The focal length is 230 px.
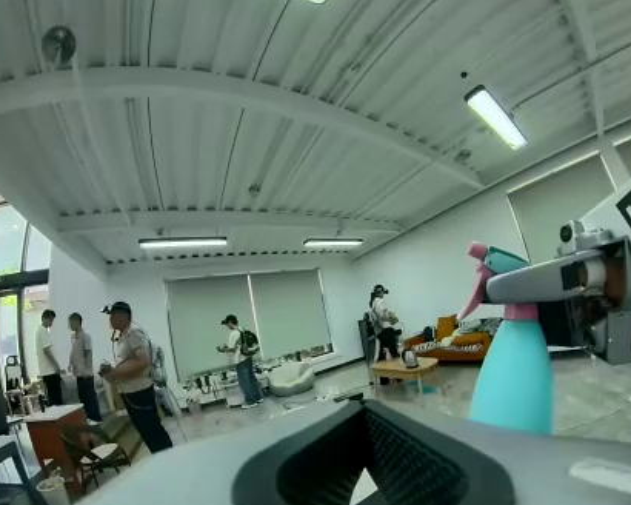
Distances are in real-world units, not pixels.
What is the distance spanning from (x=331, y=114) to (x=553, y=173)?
3445 millimetres

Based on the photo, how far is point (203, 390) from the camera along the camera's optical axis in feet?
12.961

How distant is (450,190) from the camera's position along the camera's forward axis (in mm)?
3651

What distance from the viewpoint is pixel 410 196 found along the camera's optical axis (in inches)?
148.17

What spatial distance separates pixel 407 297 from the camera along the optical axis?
4801mm

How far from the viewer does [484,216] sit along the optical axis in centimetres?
342.4

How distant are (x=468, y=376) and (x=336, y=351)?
10.294ft

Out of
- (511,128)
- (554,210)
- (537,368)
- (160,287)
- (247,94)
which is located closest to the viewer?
(537,368)

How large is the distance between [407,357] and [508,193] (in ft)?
10.386

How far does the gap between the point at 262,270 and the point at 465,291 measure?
4.321m

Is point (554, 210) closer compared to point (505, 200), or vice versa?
point (554, 210)

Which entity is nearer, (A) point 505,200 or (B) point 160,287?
(A) point 505,200

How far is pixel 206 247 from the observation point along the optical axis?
4.489 metres

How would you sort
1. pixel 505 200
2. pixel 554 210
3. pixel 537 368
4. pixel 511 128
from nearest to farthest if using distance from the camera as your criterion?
pixel 537 368 → pixel 511 128 → pixel 554 210 → pixel 505 200

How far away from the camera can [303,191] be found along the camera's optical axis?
10.718 ft

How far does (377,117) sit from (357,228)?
2.410 meters

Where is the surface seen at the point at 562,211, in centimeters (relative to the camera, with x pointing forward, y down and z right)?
(233.7, -78.8, 358.3)

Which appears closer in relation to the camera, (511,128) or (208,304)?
(511,128)

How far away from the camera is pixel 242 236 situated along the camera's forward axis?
4.365 m

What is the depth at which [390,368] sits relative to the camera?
2.585 meters

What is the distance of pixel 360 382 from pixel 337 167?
363.6 centimetres

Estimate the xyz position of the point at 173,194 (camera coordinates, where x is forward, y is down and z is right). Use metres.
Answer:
(2.702, -0.728, -1.723)

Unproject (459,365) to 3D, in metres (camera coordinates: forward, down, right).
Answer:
(3.092, 1.848, 2.366)
